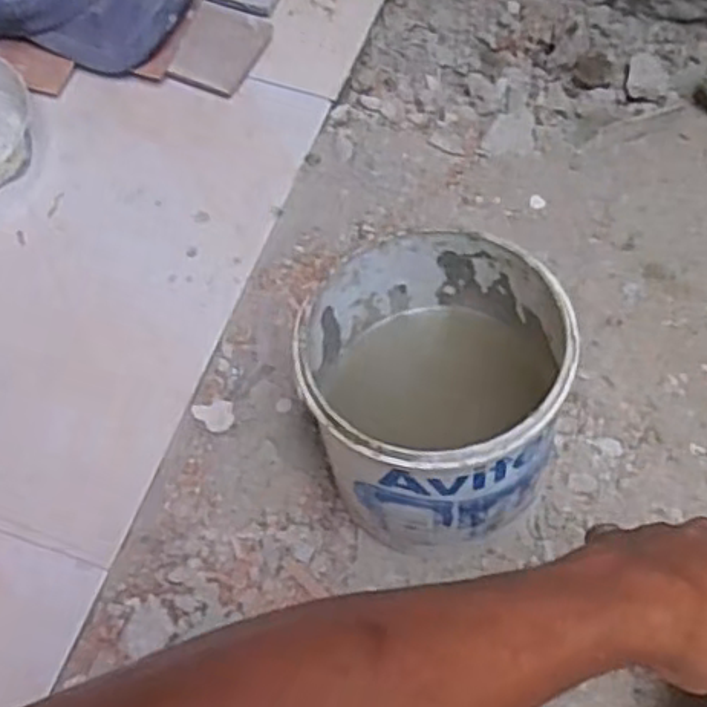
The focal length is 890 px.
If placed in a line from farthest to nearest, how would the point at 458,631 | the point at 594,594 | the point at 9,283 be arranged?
1. the point at 9,283
2. the point at 594,594
3. the point at 458,631

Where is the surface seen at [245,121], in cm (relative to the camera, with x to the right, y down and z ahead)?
(-10.4, -22.5, 86.0)

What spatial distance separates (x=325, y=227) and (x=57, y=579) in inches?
14.73

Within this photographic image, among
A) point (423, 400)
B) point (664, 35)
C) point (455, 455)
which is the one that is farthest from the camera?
point (664, 35)

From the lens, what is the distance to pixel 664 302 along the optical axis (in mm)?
765

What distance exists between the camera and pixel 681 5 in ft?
2.893

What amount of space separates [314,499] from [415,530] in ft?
0.375

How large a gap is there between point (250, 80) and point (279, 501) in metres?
0.420

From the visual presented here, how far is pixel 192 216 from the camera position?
0.818 metres

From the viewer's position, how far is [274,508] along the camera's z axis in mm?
716

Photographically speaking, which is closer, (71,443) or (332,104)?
(71,443)

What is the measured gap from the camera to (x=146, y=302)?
78.7 centimetres

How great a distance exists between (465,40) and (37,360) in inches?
20.97

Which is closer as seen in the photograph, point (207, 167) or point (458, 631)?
point (458, 631)

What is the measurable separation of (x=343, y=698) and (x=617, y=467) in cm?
51.6

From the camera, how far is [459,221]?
0.825 meters

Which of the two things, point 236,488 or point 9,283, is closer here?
point 236,488

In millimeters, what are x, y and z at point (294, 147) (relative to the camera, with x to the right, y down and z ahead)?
(-56, -197, 850)

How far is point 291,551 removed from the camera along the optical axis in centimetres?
69.9

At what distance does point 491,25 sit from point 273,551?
58.7 centimetres

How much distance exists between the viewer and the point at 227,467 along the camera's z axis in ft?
2.401

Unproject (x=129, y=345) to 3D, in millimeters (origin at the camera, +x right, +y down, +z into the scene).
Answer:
(-192, -7, 772)

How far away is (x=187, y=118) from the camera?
0.862 m
